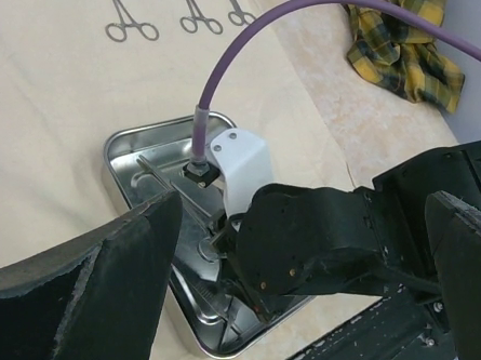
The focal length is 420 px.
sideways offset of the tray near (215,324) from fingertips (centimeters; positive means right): -8.6
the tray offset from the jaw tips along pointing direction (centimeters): 5.1
